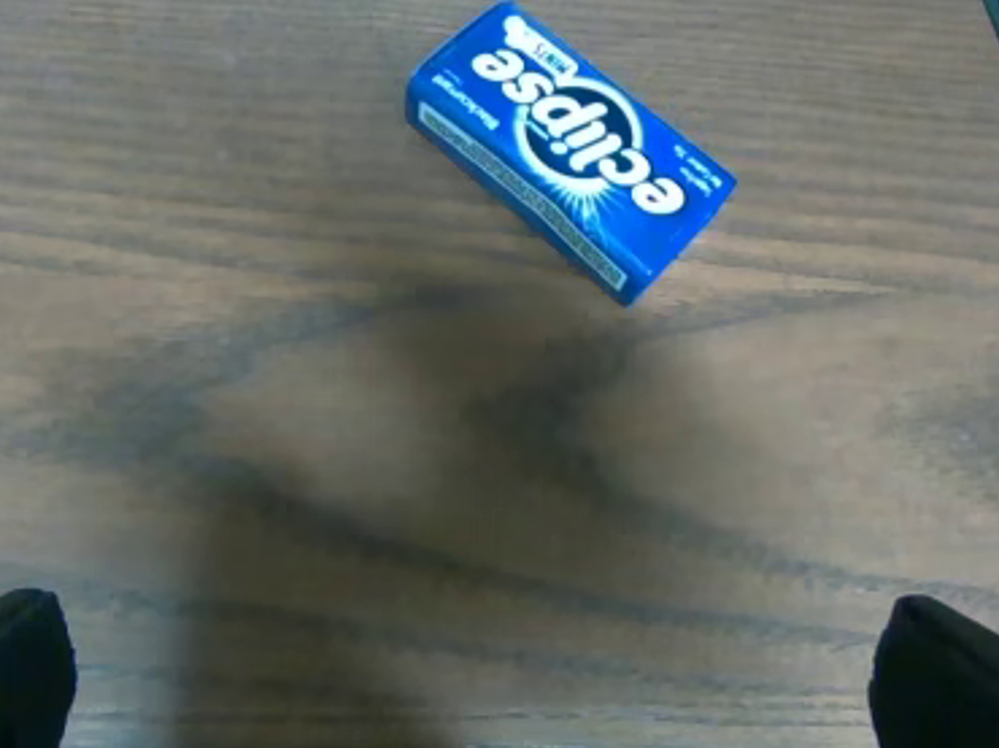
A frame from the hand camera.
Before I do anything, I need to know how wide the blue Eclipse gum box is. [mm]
Around 39 mm, I'd say.
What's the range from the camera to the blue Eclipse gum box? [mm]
Close to 209 mm.
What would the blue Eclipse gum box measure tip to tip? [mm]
Estimated 77 mm.
